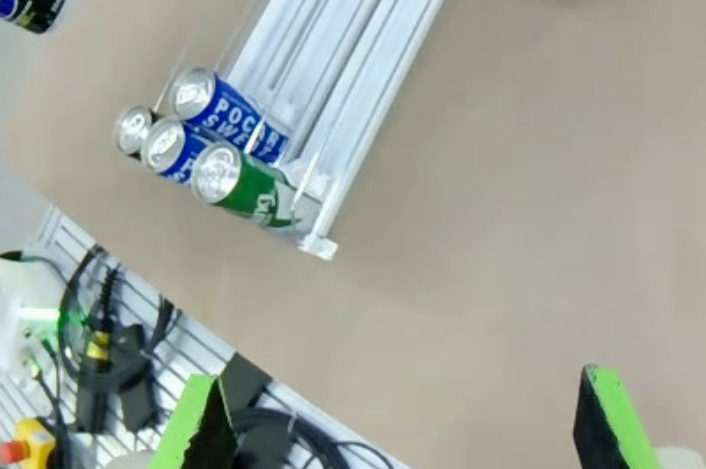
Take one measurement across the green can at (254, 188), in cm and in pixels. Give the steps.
Physical span ≈ 4.7 cm
Opposite edges: (241, 215), (267, 165)
Apparent span = √((267 - 241)² + (215 - 165)²) = 56 px
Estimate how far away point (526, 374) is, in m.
0.509
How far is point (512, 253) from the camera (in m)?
0.542
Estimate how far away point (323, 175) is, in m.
0.624
